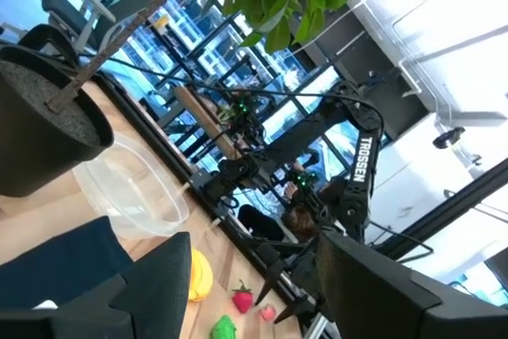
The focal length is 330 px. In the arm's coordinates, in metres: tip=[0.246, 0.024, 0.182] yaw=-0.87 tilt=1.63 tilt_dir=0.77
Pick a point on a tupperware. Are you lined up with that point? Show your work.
Tupperware: at (132, 189)
Going straight down, the gripper lands: below the image
Offset right in the image ≈ -0.029 m
Offset up in the image ≈ 0.409 m
Image right, in the arm's axes = (cos(yaw), sin(yaw)) = (cos(-0.87), sin(-0.87)) = (0.645, -0.764)
Image up, in the arm's axes = (-sin(yaw), cos(yaw)) = (0.764, 0.645)
Move = offset right × image right + offset up × image up = -0.029 × (0.645, -0.764) + 0.409 × (0.764, 0.645) = (0.294, 0.286) m
Target = tip + move = (0.246, 0.024) + (0.294, 0.286) = (0.540, 0.310) m
Distance to move = √(0.294² + 0.286²) = 0.410 m
Lined up (within 0.02 m)? 0.410 ≥ 0.02, so no
